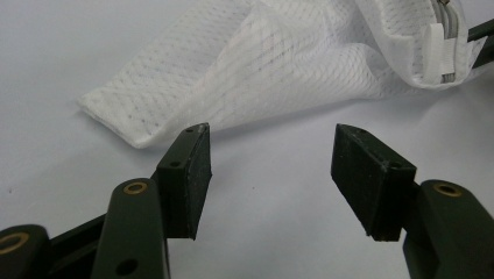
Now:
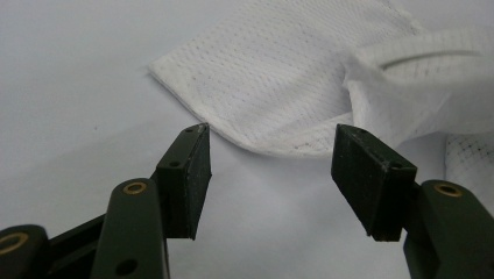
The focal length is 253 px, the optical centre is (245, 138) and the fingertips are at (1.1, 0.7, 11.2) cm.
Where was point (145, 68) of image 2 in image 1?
[74, 102]
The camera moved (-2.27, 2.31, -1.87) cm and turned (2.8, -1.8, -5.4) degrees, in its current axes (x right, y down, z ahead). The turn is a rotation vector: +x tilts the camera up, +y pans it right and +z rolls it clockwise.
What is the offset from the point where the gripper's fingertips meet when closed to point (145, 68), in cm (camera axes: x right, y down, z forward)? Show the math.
In image 1: (74, 102)
Lens distortion: small
Without the rotation = (74, 102) rotated by (-2.8, 1.8, 5.4) degrees = (90, 100)
Shift in x = 90 − 145 = -55 px
Pixels from centre = 90 − 245 = -155 px
Depth = (focal length × move right − pixels from centre × move ahead) ÷ shift = (253 × (-2.27) − (-155) × (-1.87)) ÷ (-55) = (-574.31 − 289.85) ÷ (-55) = -864.16 ÷ (-55) = 15.7 cm
Right of the camera = (x − centre x) × depth ÷ focal length = (145 − 245) × 15.7 ÷ 253 = -6.2 cm
Down from the camera = (y − centre y) × depth ÷ focal length = (68 − 138) × 15.7 ÷ 253 = -4.3 cm
Offset = (right, down, depth) − fingertips = (-6.2, -4.3, 15.7) − (1.1, 0.7, 11.2) = (-7.3, -5.0, 4.5) cm
Is that point where the fingertips would close? no
